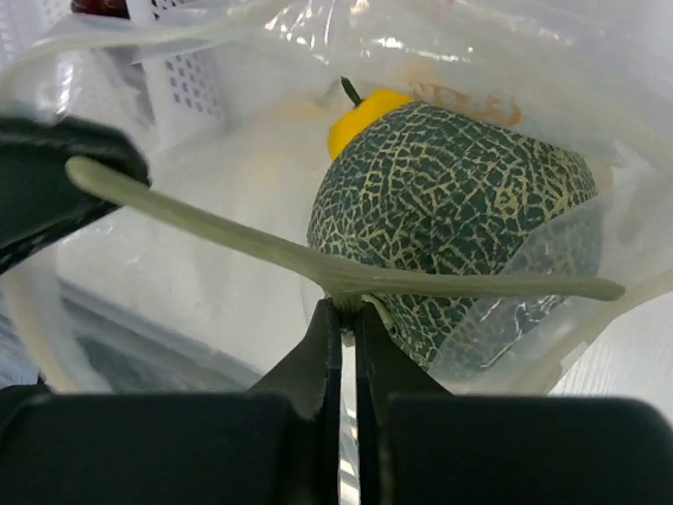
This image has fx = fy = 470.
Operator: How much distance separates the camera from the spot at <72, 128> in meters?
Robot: 0.106
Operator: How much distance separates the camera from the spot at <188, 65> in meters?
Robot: 0.318
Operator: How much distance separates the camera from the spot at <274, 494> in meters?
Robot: 0.033
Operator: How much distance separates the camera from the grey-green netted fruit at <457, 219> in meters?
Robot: 0.162
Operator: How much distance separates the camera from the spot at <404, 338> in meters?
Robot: 0.172
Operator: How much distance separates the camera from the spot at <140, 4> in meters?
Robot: 0.270
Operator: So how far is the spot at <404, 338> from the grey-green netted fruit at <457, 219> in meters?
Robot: 0.048
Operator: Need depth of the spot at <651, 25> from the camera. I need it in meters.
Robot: 0.243
